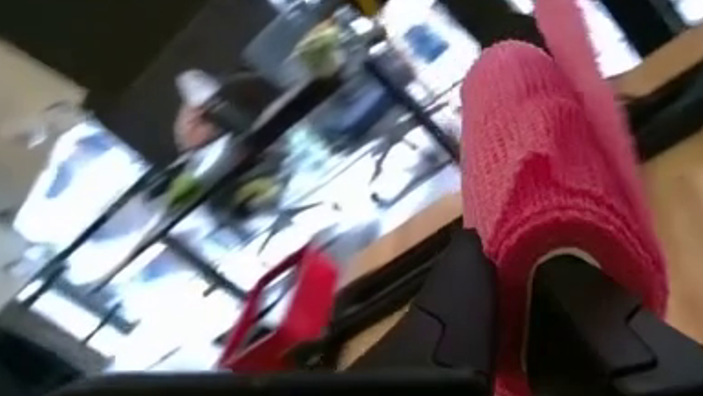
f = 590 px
Operator: I need to know which is nearer the camera, point (127, 110) or point (59, 299).
[A] point (59, 299)
[B] point (127, 110)
Robot: [B]
Operator: I need to know which is nearer the camera, point (520, 274) or point (447, 228).
[A] point (520, 274)
[B] point (447, 228)
Robot: [A]
Operator: From the camera, how far is point (19, 66)?
[A] 12.4 feet
[B] 4.4 feet
[C] 7.4 feet
[D] 2.6 feet
Robot: [A]
Operator: how far is it point (19, 66) to point (304, 158)
[A] 10.3 feet
[B] 1.9 feet
[C] 3.4 feet
[D] 5.9 feet
Robot: [D]
Operator: how far is it point (447, 228) to point (59, 299)
[A] 14.2 feet
[B] 6.6 feet
Robot: [A]
Operator: Checking: how far is point (292, 200) from my camera right now?
[A] 17.0 feet
[B] 12.0 feet
[C] 6.0 feet
[D] 8.5 feet
Robot: [B]
